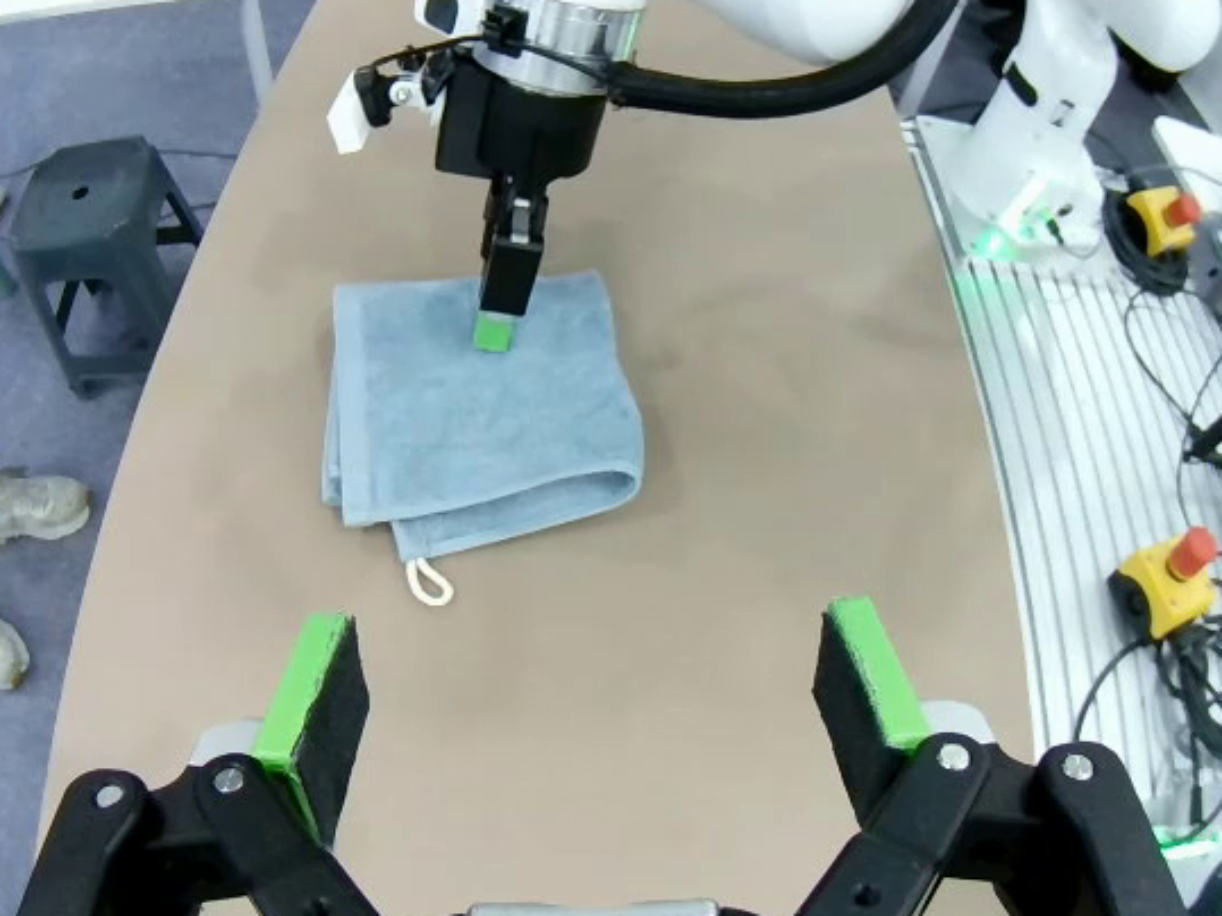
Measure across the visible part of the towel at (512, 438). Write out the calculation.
Actual size ≈ 19.8 cm
Endpoints: (325, 448), (639, 432)
Size in pixels = √((639 − 325)² + (448 − 432)²) = 314 px
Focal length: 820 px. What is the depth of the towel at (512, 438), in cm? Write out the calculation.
Distance from the camera = focal length × actual size / size in pixels = 820 × 19.8 / 314 = 51.7 cm
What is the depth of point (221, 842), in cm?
8.4
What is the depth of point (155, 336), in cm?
139.1
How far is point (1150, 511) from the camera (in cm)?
69.7
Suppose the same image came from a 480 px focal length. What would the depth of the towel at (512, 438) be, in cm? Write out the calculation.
Distance from the camera = focal length × actual size / size in pixels = 480 × 19.8 / 314 = 30.3 cm
